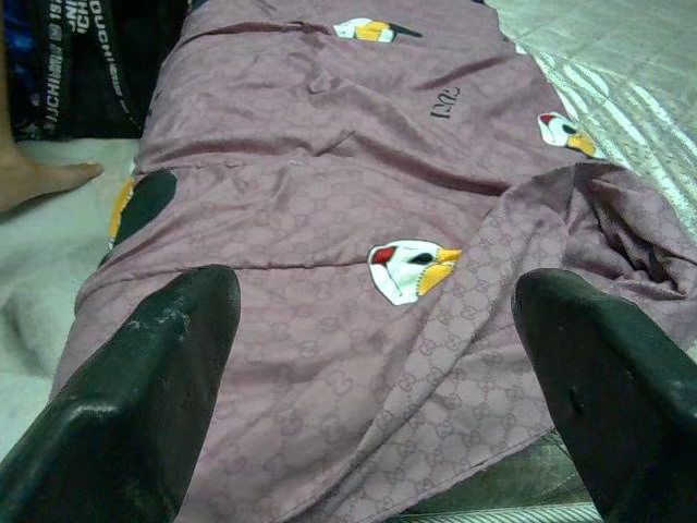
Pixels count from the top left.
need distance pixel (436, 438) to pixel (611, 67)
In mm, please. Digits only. 723
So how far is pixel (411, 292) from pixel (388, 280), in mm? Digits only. 19
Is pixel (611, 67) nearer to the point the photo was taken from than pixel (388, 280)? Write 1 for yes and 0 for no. 0
